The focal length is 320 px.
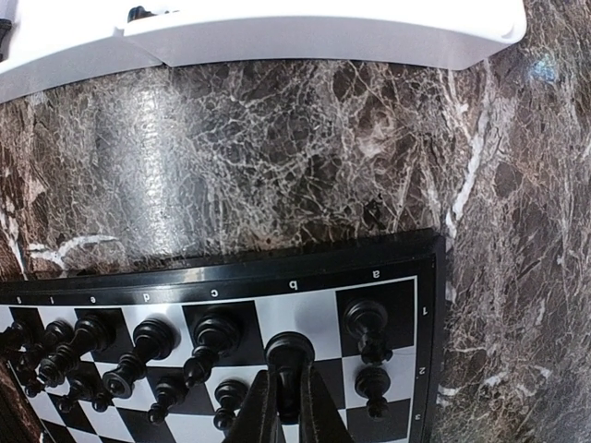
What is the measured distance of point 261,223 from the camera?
0.435 feet

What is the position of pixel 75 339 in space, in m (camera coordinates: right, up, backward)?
(-0.094, -0.052, -0.113)

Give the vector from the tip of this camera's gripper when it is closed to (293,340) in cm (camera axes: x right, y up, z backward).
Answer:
(0.2, 1.2, -0.9)

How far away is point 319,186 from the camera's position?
12.8cm

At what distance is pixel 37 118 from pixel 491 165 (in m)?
0.231

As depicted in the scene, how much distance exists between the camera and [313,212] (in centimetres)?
13.0

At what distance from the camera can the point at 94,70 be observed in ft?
0.372

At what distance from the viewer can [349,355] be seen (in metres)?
0.123

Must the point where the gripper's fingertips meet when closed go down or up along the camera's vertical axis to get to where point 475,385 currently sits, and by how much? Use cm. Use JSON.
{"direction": "down", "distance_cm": 4.1}

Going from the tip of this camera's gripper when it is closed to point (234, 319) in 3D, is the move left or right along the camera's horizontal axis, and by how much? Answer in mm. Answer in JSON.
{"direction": "left", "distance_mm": 22}

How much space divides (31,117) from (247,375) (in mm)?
177

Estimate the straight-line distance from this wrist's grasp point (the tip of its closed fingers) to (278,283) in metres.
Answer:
0.038

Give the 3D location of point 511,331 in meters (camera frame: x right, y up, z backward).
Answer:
(0.121, -0.059, -0.135)

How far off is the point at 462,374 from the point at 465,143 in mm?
120

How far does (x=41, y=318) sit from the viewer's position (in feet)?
0.437

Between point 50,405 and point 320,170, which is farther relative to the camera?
point 50,405

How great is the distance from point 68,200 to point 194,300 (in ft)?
0.288

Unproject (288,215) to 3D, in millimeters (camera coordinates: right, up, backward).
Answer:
(1, 3, -131)

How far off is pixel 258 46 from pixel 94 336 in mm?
142

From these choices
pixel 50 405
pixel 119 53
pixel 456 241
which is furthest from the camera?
pixel 50 405

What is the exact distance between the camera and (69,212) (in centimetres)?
13.8

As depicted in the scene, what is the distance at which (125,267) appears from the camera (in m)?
0.141

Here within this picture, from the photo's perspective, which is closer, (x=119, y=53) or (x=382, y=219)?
(x=119, y=53)

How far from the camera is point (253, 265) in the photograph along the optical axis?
0.392 feet

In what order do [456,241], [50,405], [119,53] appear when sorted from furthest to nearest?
[50,405], [456,241], [119,53]

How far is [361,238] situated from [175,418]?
132 mm
